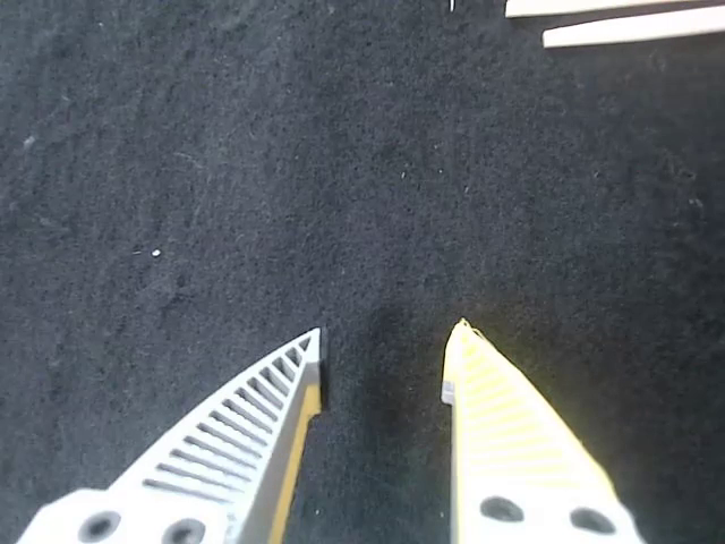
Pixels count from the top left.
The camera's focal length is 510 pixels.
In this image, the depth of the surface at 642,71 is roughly 13.4 cm.
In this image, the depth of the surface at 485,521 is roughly 7.0 cm.
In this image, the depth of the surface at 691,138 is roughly 13.0 cm.
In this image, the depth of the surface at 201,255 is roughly 15.6 cm.
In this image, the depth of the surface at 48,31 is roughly 17.6 cm.
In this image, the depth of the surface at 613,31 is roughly 13.6 cm.
